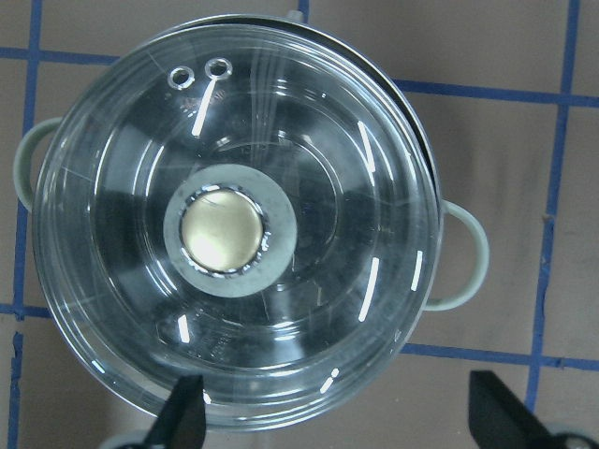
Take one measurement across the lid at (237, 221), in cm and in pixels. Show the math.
Real size ≈ 24.0 cm
Edge pixels: (42, 173), (432, 270)
Apparent size = sqrt((432 - 42)^2 + (270 - 173)^2) = 402 px
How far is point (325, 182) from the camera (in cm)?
32.5
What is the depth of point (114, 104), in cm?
26.8
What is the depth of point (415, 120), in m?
0.26
